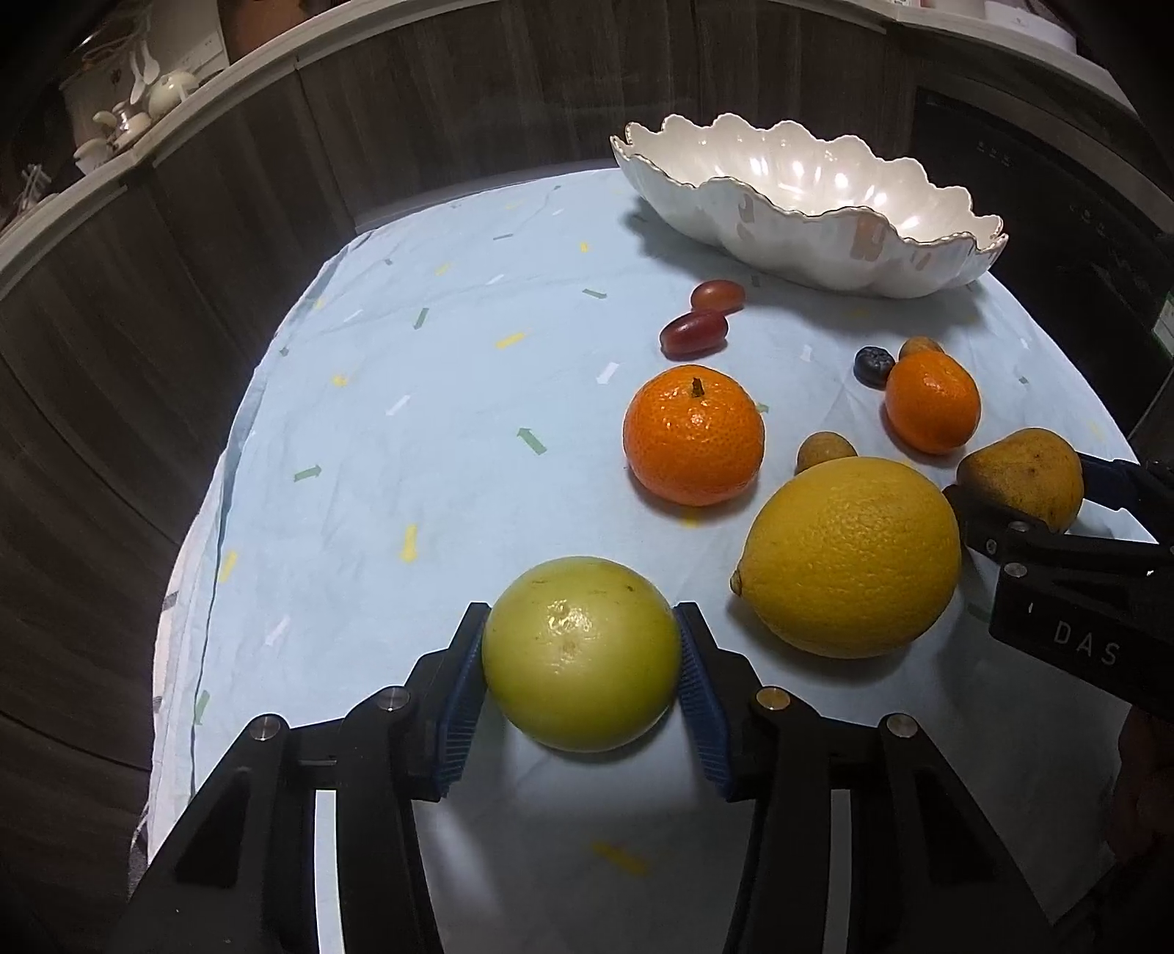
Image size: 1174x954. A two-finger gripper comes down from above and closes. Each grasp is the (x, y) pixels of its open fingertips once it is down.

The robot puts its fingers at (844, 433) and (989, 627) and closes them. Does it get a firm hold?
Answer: No

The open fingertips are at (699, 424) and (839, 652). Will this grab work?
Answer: No

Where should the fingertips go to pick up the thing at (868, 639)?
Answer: [[741, 470], [931, 697]]

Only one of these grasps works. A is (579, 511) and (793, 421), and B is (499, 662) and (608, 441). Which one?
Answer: A

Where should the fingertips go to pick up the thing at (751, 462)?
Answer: [[606, 462], [771, 441]]

